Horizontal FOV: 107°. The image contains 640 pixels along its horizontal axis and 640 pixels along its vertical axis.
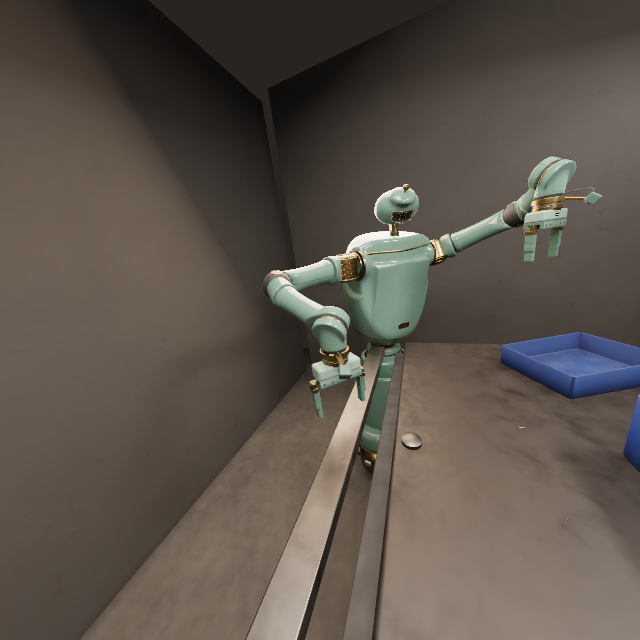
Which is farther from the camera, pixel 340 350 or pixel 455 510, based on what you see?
pixel 340 350

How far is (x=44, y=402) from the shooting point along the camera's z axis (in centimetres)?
74.0

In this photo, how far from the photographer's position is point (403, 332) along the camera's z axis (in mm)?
1060

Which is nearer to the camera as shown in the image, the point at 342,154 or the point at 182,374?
the point at 182,374

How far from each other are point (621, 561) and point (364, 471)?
3.677 feet

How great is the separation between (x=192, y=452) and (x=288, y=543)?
110.9 centimetres

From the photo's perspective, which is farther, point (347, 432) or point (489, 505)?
point (347, 432)

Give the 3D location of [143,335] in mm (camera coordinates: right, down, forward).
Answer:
(-761, 67, 1011)

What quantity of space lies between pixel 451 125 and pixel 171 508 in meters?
2.55

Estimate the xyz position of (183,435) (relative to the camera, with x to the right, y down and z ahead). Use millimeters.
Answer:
(-682, 577, 1171)

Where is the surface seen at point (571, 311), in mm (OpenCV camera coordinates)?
(1564, -53, 1456)

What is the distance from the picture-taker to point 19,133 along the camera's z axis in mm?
705

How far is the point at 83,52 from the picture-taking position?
846 millimetres

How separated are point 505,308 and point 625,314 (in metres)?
0.58

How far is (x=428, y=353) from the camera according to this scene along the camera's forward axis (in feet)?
2.80

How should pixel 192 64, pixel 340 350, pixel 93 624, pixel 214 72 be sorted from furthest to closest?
pixel 214 72 > pixel 192 64 > pixel 93 624 > pixel 340 350

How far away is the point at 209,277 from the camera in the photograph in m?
1.34

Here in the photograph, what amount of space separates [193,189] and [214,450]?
4.763 ft

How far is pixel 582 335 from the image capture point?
2.361ft

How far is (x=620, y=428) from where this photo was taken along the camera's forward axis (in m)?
0.45

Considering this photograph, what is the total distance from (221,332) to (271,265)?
0.75 m

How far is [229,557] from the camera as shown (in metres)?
0.97

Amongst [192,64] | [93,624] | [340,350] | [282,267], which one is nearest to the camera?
[340,350]
